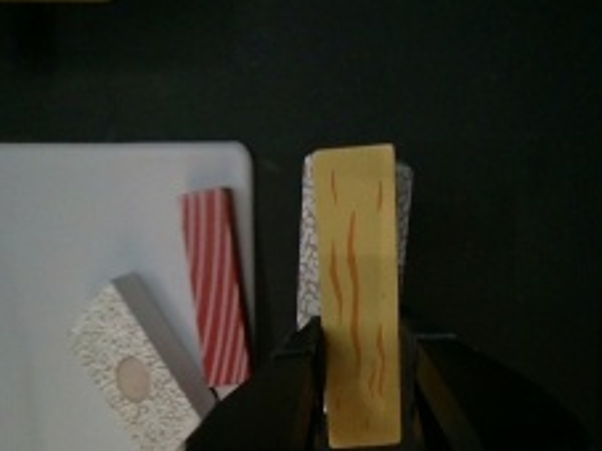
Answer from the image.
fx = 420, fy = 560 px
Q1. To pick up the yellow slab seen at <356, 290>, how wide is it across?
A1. 2.4 centimeters

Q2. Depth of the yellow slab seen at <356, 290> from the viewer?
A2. 12.9 centimeters

